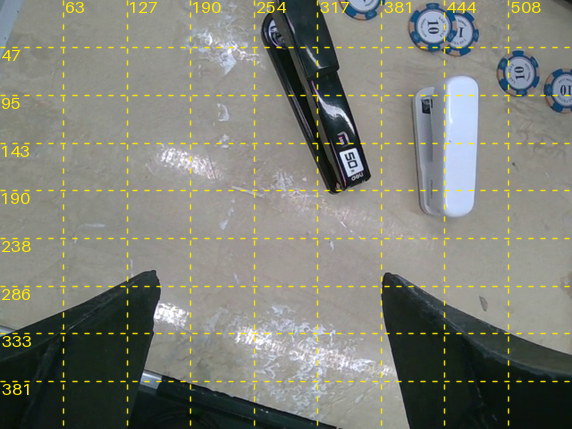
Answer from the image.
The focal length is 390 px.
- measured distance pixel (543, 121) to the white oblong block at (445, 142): 131 mm.
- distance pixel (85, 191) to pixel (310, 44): 199 mm.
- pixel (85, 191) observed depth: 295 mm.
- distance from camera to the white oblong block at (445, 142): 280 mm.
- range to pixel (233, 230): 309 mm.
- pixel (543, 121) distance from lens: 339 mm.
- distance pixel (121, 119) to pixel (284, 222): 150 mm.
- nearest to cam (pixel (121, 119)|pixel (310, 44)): Pixel (310, 44).
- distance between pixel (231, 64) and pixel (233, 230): 132 mm.
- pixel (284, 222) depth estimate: 313 mm.
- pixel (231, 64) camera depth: 307 mm.
